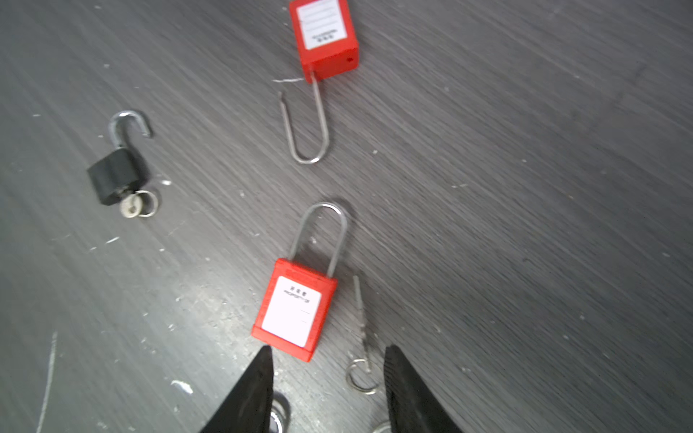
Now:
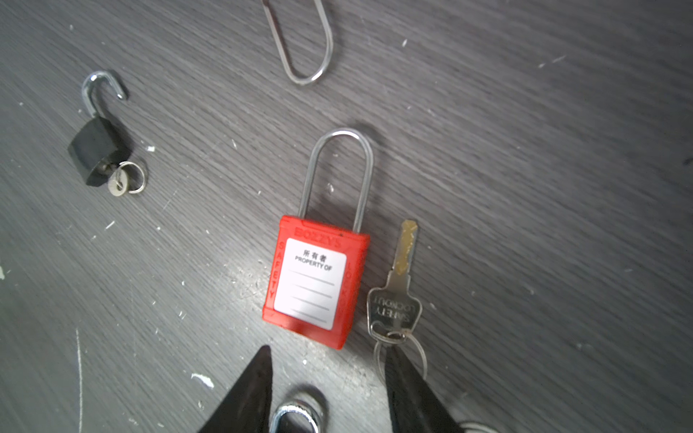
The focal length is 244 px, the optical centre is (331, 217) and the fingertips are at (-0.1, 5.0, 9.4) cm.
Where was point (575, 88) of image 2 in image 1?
[471, 205]
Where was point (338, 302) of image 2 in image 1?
[311, 327]
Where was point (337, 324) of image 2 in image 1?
[308, 344]
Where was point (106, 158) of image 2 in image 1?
[126, 184]
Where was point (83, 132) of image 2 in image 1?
[106, 159]
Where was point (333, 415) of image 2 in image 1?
[294, 418]
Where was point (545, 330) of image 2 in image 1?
[445, 357]
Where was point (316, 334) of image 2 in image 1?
[291, 350]
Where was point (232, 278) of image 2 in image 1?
[224, 299]
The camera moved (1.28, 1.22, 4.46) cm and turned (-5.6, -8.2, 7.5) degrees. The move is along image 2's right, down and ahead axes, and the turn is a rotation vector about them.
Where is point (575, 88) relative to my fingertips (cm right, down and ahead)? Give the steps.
Match in image 1: (471, 205)
Lens distortion: small, but non-square pixels can throw off triangulation
Estimated depth: about 9.5 cm
Right of the camera: about 9.6 cm
Down from the camera: about -4.7 cm
Offset = (right, down, depth) - fingertips = (9.6, -4.7, 9.5) - (-0.1, 5.0, 9.4) = (9.7, -9.7, 0.1) cm
Between the fingers? no
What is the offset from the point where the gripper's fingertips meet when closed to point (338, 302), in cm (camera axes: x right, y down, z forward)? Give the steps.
Match in image 1: (311, 327)
Lens distortion: small, but non-square pixels can throw off triangulation
Estimated depth: about 9.9 cm
Right of the camera: about 0.3 cm
Down from the camera: about 3.2 cm
Offset = (right, down, depth) - fingertips = (0.3, 3.2, 9.9) - (-0.1, 5.0, 9.4) = (0.4, -1.8, 0.5) cm
Between the fingers? maybe
